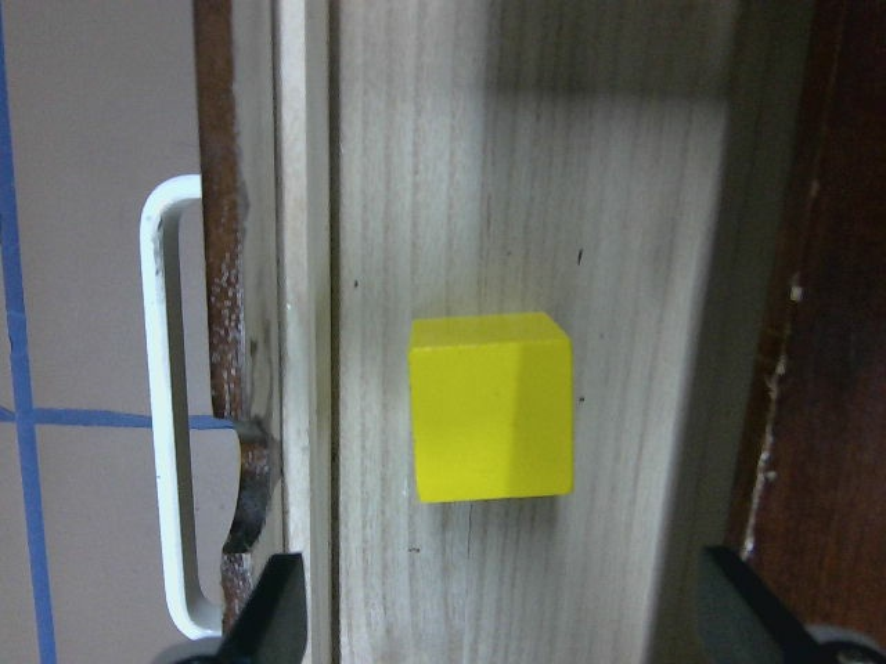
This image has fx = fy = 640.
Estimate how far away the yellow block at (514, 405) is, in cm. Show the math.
True span ≈ 4.8 cm
Endpoints: (411, 411), (570, 402)
Span in pixels = √((570 - 411)² + (411 - 402)²) = 159 px
Distance = focal length × true span / span in pixels = 640 × 4.8 / 159 = 19.3 cm
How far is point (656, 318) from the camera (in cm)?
24.0
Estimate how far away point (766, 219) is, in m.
0.23
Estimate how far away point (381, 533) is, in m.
0.26
